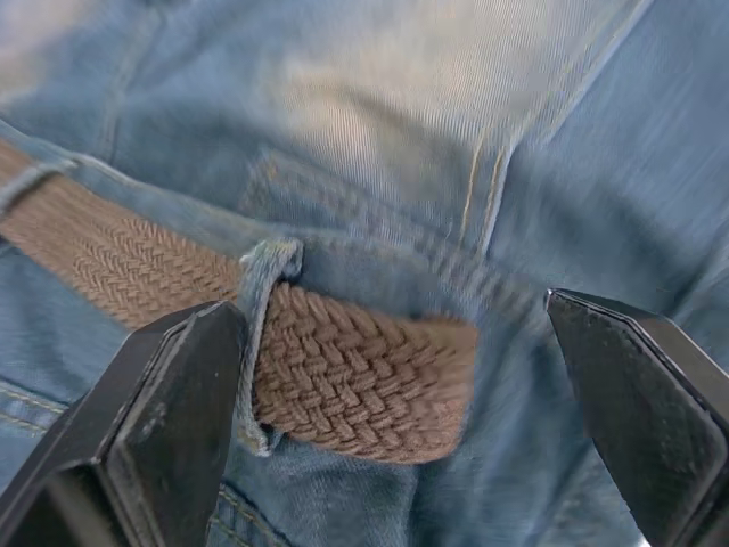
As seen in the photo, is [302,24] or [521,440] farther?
[302,24]

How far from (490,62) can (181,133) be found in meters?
0.101

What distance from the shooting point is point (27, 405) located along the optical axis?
13.8cm

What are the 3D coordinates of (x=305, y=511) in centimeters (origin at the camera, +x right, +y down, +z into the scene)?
(-1.5, 5.8, 10.7)

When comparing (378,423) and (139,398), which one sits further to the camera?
(378,423)

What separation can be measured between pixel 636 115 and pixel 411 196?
0.205 ft

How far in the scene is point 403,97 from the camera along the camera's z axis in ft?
0.438

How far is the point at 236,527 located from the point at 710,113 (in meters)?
0.159

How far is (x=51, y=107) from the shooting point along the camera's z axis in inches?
6.99

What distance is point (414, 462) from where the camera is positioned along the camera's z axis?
9.6 cm

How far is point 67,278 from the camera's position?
141 millimetres

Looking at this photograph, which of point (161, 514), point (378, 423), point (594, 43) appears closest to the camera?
point (161, 514)

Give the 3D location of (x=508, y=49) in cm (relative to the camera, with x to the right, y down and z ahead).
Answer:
(4.2, -6.4, 13.1)

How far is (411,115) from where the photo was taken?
5.16 inches

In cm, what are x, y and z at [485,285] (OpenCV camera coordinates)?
(3.0, 0.4, 11.3)

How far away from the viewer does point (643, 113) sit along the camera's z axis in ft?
0.383

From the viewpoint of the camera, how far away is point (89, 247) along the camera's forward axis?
0.453 ft

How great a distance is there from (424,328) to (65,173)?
138 mm

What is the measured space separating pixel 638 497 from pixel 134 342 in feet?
0.280

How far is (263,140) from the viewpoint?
0.142 m

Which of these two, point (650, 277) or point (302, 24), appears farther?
point (302, 24)

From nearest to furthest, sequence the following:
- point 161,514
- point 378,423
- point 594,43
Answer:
1. point 161,514
2. point 378,423
3. point 594,43

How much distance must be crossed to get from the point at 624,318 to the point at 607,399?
0.61 inches
